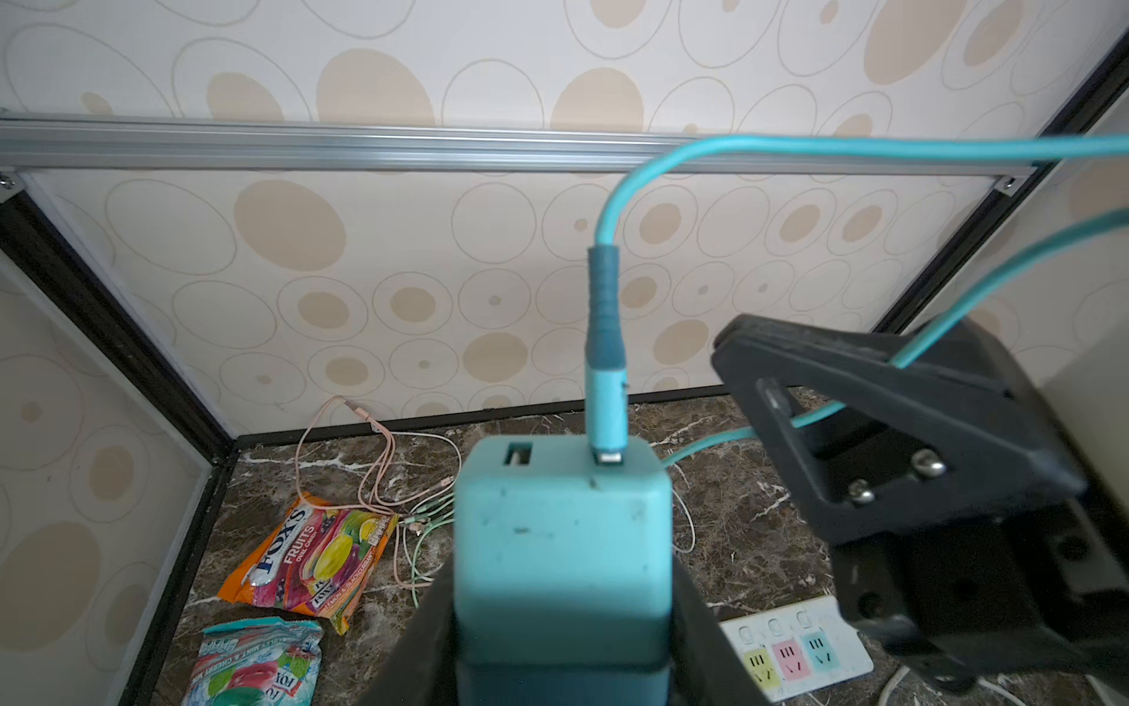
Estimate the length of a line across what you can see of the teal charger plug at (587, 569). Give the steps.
Actual size ≈ 3.9 cm
Edges: (455, 569), (672, 570)
Apparent size = sqrt((672 - 455)^2 + (570 - 569)^2) = 217 px
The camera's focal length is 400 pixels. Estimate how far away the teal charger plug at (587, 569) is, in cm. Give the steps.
Depth = focal length * actual size / apparent size = 400 * 3.9 / 217 = 7.2 cm
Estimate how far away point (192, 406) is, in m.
0.555
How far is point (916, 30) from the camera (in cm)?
42.7
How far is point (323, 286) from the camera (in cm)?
49.8
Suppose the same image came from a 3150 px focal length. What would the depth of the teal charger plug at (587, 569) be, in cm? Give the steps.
Depth = focal length * actual size / apparent size = 3150 * 3.9 / 217 = 56.6 cm
